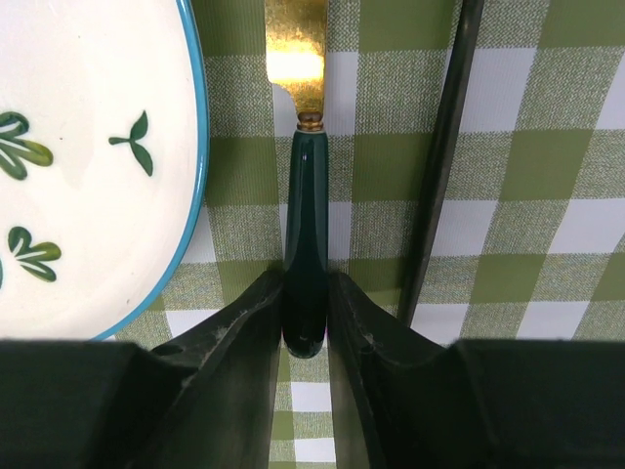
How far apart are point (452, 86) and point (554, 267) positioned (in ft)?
0.285

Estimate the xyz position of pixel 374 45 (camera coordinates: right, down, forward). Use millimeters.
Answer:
(18, -52, 106)

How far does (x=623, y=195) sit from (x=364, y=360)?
12.3 cm

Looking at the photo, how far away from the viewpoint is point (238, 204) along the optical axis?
0.434ft

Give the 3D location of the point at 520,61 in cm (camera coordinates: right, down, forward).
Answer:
(6.0, -4.9, 10.8)

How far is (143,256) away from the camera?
0.127m

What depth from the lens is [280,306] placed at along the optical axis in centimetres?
13.3

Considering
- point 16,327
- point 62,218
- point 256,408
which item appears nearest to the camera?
point 256,408

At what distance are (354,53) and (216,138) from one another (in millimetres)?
48

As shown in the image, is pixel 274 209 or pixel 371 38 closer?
pixel 371 38

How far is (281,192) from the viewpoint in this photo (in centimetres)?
13.0

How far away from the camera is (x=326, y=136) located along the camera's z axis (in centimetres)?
11.2

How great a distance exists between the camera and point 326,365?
0.176 m

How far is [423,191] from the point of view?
0.127 m

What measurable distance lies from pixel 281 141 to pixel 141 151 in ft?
0.137

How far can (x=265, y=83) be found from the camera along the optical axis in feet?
0.365

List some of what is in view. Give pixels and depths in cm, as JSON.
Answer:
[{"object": "black spoon", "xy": [444, 156], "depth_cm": 11.6}, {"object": "knife", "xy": [306, 225], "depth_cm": 11.7}]
